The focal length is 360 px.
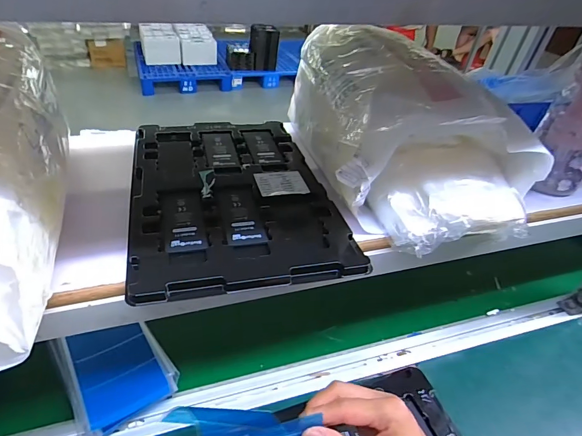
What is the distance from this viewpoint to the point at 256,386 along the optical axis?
19.55 inches

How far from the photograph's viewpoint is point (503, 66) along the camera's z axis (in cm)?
72.8

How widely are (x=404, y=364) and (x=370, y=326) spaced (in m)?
0.085

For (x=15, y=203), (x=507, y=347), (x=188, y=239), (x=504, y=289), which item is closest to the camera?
(x=15, y=203)

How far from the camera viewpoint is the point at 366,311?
0.621 metres

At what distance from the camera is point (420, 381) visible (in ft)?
1.419

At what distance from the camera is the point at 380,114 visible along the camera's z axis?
37.9 centimetres

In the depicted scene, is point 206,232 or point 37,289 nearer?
point 37,289

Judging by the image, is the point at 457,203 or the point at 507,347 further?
the point at 507,347

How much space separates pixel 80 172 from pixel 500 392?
65.0cm

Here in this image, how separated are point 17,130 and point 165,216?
153mm

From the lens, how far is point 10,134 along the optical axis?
273 millimetres

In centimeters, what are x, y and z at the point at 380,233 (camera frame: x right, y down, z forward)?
(9.7, 1.8, 41.5)

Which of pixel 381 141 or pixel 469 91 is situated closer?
pixel 381 141

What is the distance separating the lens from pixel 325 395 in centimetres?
32.0

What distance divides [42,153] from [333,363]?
45.6cm

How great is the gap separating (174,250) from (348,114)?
9.36 inches

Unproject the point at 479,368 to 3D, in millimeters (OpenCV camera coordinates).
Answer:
(273, 221, 561)

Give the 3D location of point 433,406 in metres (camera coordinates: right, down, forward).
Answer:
(0.154, 0.206, 0.412)

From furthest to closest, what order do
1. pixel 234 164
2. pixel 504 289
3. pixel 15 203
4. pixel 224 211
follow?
pixel 504 289, pixel 234 164, pixel 224 211, pixel 15 203

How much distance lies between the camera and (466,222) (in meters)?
0.388

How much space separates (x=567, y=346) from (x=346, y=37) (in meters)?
0.610

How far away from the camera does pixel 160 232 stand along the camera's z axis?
36.3 centimetres
